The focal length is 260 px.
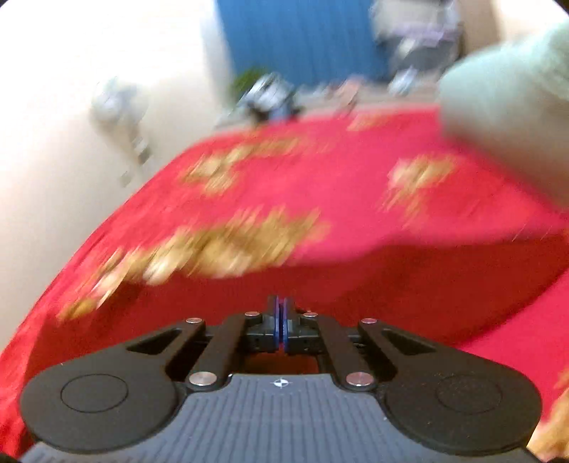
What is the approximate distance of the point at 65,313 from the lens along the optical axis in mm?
370

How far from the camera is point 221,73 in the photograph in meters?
1.776

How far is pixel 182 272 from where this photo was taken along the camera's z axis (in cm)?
39.6

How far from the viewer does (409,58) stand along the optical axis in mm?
1382

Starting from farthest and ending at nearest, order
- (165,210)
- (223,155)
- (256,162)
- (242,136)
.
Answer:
(242,136)
(223,155)
(256,162)
(165,210)

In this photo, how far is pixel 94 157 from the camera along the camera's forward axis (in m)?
1.430

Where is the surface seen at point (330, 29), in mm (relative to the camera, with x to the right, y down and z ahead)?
(414, -1789, 1727)

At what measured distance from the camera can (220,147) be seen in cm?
110.8

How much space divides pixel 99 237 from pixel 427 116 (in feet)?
4.475

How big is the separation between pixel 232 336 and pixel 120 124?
6.489 feet

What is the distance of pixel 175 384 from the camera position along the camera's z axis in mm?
54

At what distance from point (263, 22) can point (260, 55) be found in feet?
1.083

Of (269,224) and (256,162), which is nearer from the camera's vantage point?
(269,224)

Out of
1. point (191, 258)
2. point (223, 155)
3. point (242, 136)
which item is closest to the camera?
point (191, 258)

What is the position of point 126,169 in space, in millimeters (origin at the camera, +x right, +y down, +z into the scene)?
(-1205, -535, 1759)

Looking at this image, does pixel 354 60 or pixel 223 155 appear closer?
pixel 223 155

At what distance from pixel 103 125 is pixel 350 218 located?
1.875m

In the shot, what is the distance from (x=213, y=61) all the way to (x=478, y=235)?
6.718 feet

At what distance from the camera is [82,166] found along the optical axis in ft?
4.385

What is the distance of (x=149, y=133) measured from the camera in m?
1.740

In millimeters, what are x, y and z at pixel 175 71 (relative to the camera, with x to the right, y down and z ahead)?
(-752, -1178, 1499)

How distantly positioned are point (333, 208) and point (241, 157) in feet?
1.709

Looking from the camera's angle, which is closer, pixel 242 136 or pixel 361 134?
pixel 361 134
